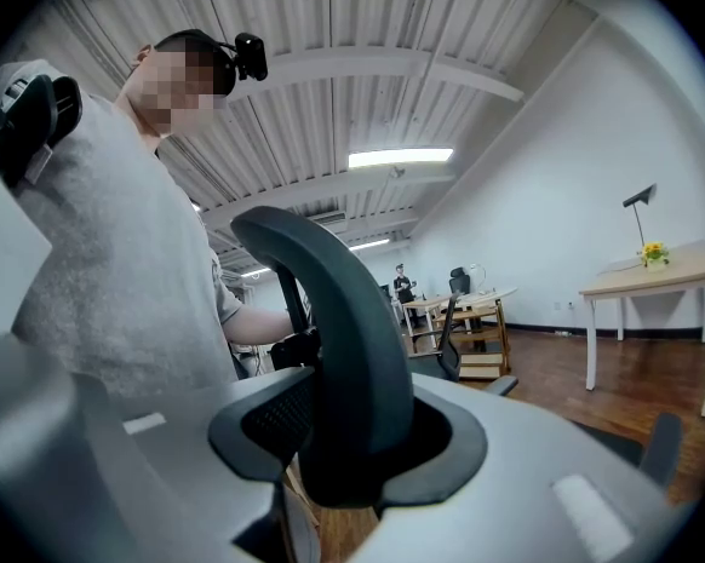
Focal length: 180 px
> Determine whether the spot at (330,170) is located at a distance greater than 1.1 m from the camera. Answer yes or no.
Yes.
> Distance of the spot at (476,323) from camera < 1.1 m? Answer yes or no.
No.
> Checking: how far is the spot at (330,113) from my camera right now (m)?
1.45 m.
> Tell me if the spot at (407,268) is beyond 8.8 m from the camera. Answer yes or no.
No.
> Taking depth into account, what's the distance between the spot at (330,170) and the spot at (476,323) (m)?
2.75 m.
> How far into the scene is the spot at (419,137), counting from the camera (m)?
1.98 m.
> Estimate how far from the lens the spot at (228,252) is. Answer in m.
3.71 m.
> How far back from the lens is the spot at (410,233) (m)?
4.77 m.
